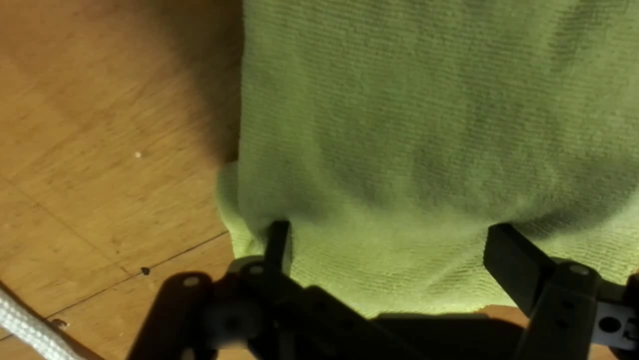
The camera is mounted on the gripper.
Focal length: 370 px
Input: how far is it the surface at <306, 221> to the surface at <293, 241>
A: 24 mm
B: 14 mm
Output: B
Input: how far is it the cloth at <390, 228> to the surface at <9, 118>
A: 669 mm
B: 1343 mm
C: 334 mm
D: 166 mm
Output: D
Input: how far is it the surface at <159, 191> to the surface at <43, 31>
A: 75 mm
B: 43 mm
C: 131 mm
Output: A
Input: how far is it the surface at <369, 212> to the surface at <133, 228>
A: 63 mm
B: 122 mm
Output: B
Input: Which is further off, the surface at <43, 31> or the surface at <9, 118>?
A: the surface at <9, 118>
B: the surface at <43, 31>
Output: A
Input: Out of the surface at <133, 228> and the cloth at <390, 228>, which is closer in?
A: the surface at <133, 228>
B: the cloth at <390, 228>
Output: B
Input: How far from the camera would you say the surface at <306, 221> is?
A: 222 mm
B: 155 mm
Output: B
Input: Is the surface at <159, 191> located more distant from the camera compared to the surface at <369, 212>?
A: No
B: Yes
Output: B
